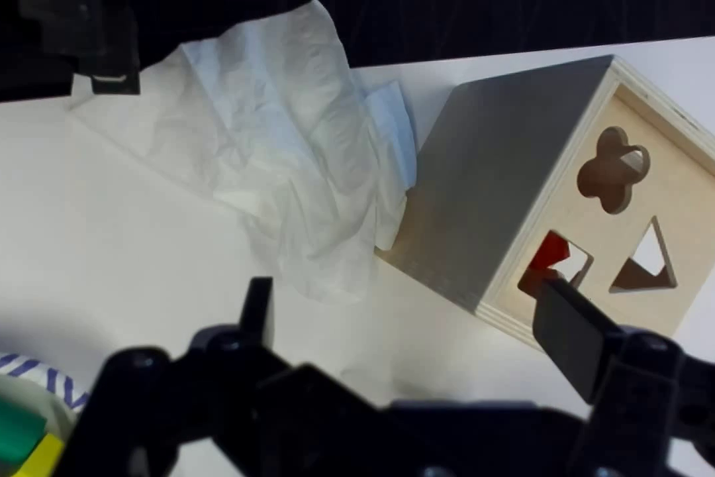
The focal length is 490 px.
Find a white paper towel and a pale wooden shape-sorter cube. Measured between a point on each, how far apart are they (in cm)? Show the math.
White paper towel: pixel (247, 121), depth: about 31.1 cm
Pale wooden shape-sorter cube: pixel (522, 123), depth: about 28.4 cm
Gap in the image plane: about 16.4 cm
Depth gap = 31.1 - 28.4 = 2.7 cm
Distance = sqrt(gap in the image plane^2 + depth gap^2) = sqrt(16.4^2 + 2.7^2) = 16.6 cm
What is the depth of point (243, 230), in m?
0.332
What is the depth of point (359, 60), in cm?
121.9
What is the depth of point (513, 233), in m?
0.248
